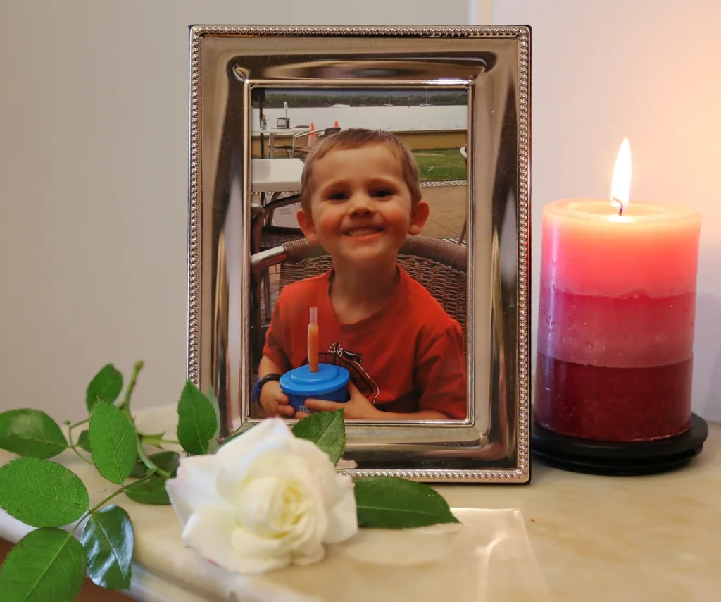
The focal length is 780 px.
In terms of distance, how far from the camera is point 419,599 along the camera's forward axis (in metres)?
0.35

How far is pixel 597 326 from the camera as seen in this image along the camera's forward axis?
490 mm

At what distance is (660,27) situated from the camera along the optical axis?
610 mm

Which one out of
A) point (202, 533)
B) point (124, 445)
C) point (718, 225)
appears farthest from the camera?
point (718, 225)

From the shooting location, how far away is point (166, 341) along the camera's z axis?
3.53ft

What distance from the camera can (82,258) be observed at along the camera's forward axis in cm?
101

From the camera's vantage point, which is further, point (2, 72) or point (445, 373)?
point (2, 72)

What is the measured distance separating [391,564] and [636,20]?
18.6 inches

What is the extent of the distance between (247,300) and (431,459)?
0.50 feet

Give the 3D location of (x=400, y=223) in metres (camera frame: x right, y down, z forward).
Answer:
(0.02, -0.05, 0.48)

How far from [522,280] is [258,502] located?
8.7 inches

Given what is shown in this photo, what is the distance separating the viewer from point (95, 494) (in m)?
0.47

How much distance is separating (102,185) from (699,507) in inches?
31.7

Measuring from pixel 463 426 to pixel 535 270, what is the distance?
0.89 feet

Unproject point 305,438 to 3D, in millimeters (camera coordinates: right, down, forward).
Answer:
(-30, 74, 421)

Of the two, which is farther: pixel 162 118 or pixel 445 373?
pixel 162 118

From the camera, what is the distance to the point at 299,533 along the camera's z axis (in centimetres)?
35

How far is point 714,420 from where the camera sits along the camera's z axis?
0.63 m

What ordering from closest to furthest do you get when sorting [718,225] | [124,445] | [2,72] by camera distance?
[124,445], [718,225], [2,72]

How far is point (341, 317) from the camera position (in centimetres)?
49

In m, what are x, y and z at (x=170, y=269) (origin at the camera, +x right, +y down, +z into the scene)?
(-0.26, -0.04, 1.05)

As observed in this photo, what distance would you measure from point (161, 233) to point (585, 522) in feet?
2.47

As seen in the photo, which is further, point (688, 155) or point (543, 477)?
point (688, 155)
